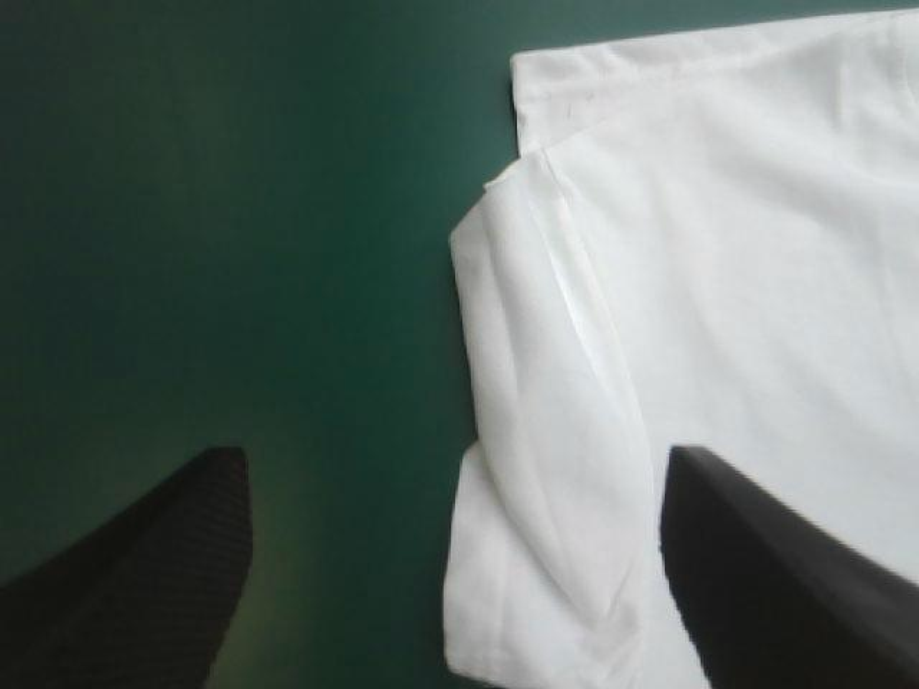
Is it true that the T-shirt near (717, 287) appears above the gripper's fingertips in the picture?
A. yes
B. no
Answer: A
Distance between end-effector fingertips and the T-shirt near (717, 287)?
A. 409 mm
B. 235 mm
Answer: B
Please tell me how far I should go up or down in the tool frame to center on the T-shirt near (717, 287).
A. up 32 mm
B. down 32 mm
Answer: B
